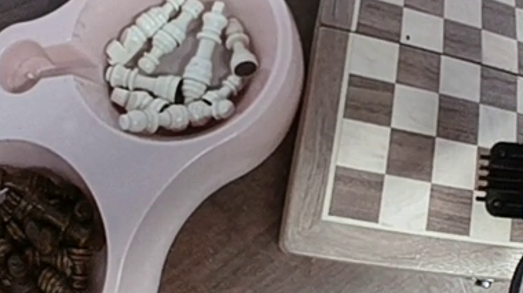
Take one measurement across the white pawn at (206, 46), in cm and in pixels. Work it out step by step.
True size ≈ 6.7 cm
Edges: (188, 102), (222, 3)
Size in the image = √((222 - 188)² + (102 - 3)²) = 105 px
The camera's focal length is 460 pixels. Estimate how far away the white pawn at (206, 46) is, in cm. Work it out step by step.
Distance = focal length · true size / size in the image = 460 · 6.7 / 105 = 29.4 cm
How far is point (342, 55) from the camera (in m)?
0.292
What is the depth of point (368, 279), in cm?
28.0
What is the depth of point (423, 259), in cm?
26.5
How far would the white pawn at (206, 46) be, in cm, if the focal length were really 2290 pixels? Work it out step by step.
Distance = focal length · true size / size in the image = 2290 · 6.7 / 105 = 146.1 cm
